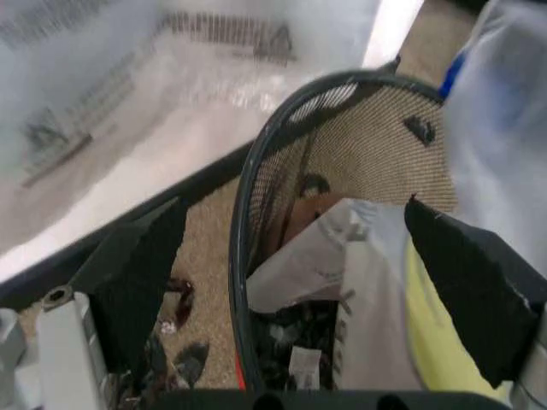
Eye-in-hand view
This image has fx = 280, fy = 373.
What is the range offset of the spot at <257, 90> behind the spot at <261, 20>?
Around 1.7 in.
Please determine how far apart the spot at <109, 83> and the spot at <176, 349> are.
Around 10.5 in.
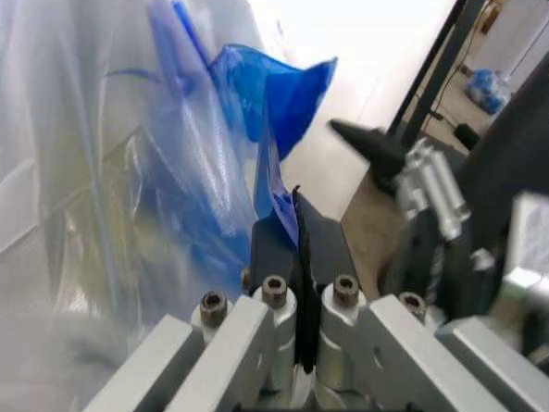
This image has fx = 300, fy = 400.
Please determine how far apart the spot at <422, 401> and the garbage bag @ <276, 99> are.
Around 4.1 in.
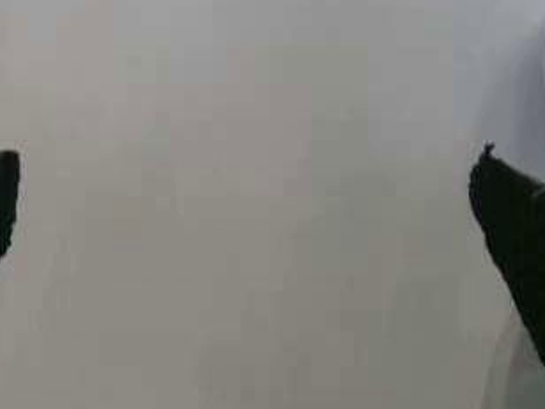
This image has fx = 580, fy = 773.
Please determine how far apart the spot at <276, 342> and the spot at <15, 404> are.
Around 11.9 in.
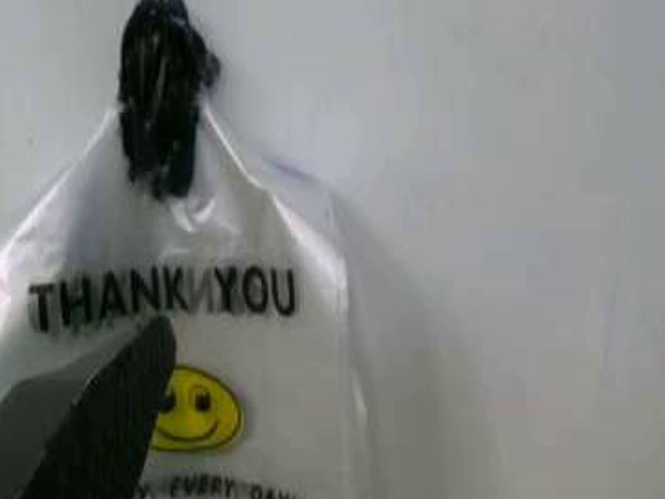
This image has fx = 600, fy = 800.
Please determine how far apart the spot at <577, 92> and the bag @ <172, 428> are.
Around 16.7 in.
